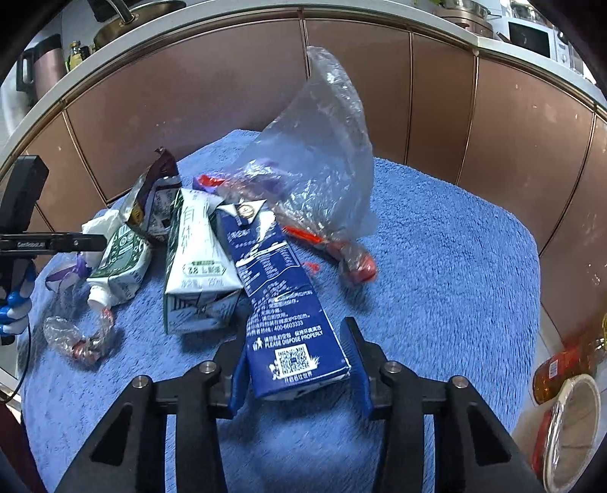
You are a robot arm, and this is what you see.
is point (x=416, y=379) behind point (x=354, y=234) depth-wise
no
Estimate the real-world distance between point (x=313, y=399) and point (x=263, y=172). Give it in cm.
around 17.0 centimeters
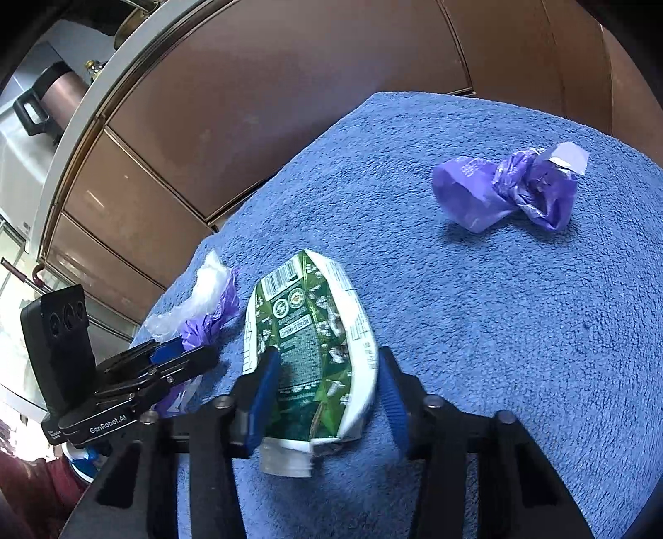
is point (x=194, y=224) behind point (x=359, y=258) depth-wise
yes
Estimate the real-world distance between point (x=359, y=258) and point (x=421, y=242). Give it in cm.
around 4.1 centimeters
